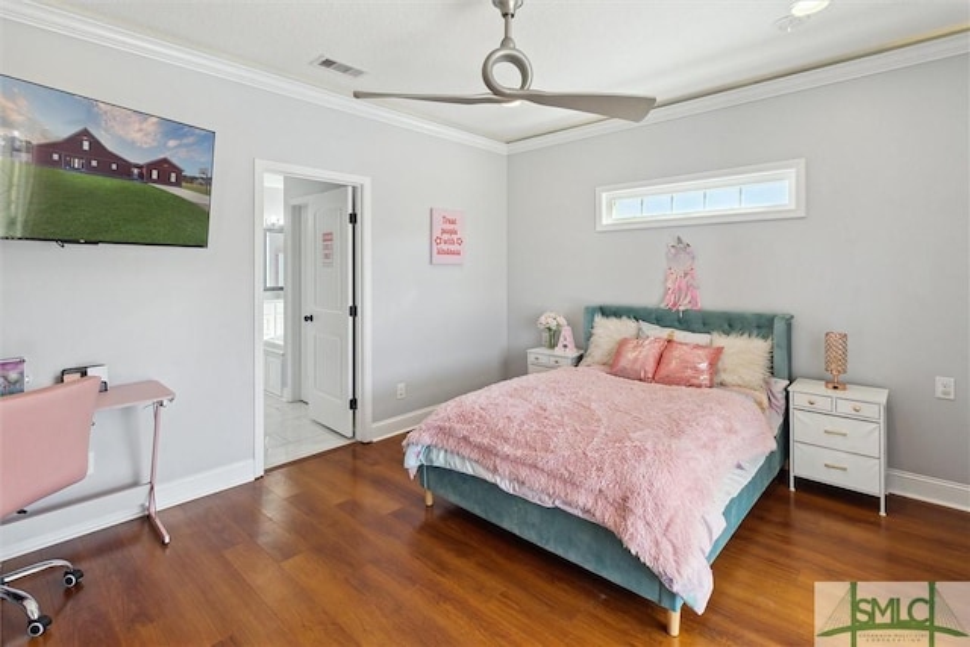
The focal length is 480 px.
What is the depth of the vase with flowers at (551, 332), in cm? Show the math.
Opposite edges: (551, 311), (551, 348)
True span ≈ 35.8 cm
Span in the image = 348 - 311 = 37 px
Distance from the camera = focal length × true span / span in the image = 480 × 35.8 / 37 = 464.4 cm
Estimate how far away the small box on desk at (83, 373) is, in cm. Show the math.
Opposite edges: (60, 377), (108, 377)
True span ≈ 25.9 cm
Span in the image = 108 - 60 = 48 px
Distance from the camera = focal length × true span / span in the image = 480 × 25.9 / 48 = 259.0 cm
